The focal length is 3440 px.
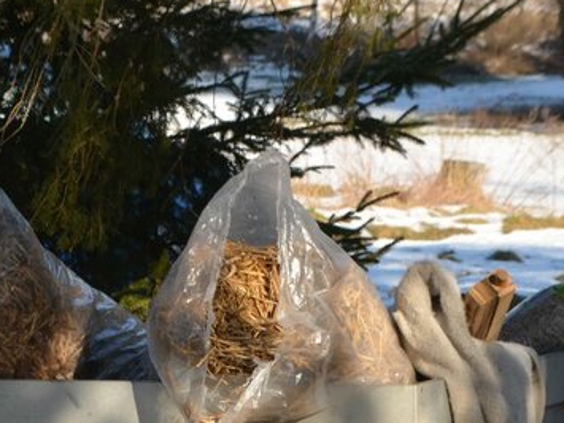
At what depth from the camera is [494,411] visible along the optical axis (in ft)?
25.4

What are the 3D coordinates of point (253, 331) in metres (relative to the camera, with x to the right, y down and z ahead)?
(-0.06, 0.26, 7.42)

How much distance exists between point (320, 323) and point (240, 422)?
0.91ft

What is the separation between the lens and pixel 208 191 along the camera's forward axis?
13.3m

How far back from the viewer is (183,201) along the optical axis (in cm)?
1332

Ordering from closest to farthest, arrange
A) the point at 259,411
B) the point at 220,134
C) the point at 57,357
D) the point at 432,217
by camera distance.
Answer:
the point at 259,411
the point at 57,357
the point at 220,134
the point at 432,217

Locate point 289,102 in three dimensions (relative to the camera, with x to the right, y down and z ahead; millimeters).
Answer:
(27, -374, 11863)

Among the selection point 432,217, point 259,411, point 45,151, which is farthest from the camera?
point 432,217

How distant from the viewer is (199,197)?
13233mm

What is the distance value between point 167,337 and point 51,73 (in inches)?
180

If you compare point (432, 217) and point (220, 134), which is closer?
point (220, 134)

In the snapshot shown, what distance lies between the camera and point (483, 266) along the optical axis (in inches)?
1182

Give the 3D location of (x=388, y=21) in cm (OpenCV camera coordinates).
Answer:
(31, -55, 991)

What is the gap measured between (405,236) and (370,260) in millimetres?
21410

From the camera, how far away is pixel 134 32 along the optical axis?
457 inches

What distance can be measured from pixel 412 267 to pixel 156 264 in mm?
4258

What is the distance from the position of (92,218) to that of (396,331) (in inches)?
108

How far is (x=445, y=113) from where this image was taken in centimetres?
7143

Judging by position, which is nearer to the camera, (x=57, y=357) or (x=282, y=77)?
(x=57, y=357)

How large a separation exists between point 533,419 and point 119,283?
4.65 m

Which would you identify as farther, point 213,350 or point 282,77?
point 282,77

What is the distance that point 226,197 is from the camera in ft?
25.3

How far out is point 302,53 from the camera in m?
13.4
